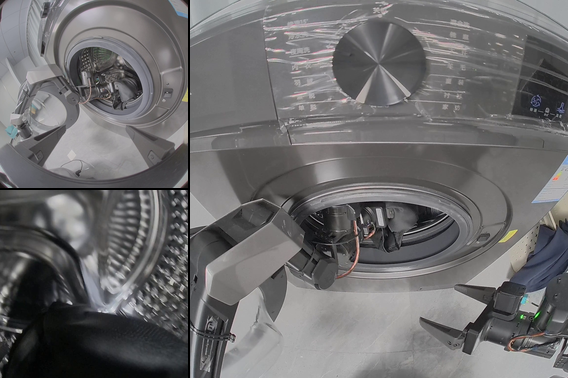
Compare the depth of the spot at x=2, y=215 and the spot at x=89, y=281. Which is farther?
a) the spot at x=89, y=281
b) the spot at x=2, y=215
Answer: a
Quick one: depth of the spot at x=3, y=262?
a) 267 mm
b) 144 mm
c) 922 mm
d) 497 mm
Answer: b
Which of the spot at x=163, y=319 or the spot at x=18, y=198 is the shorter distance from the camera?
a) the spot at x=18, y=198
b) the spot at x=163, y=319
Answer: a
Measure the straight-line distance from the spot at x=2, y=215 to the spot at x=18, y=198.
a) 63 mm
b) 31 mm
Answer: b
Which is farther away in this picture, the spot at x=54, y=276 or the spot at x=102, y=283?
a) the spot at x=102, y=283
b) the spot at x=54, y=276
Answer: a
